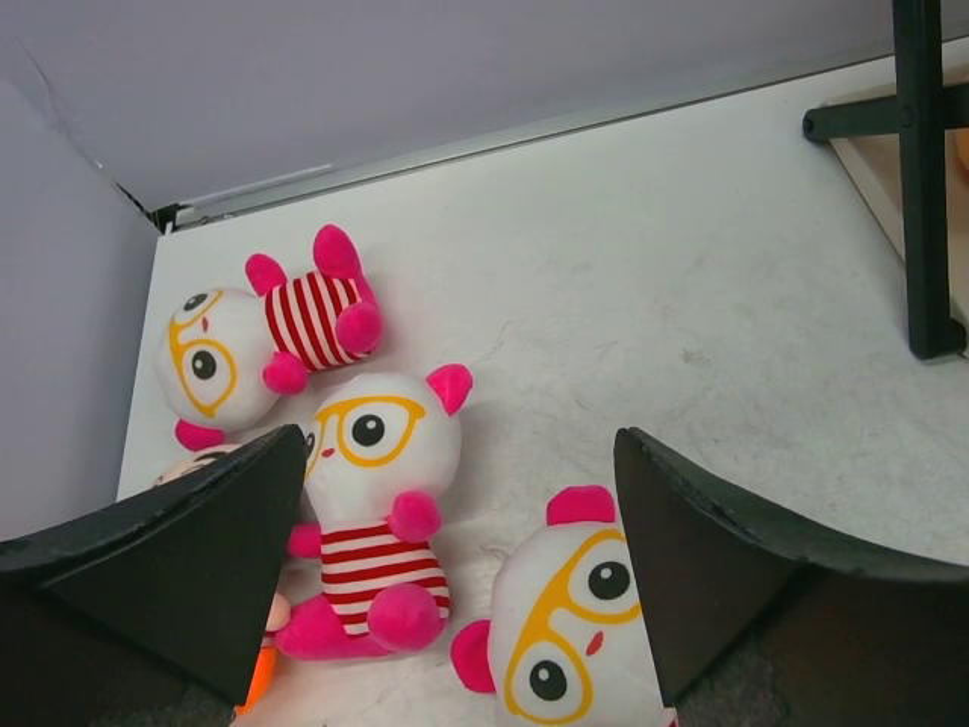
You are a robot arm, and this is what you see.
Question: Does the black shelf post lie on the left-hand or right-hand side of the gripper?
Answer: Right

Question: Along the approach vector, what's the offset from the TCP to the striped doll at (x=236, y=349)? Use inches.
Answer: Around 8.1 in

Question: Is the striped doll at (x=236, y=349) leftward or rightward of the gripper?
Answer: Left

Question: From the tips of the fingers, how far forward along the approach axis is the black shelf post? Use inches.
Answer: Around 10.5 in

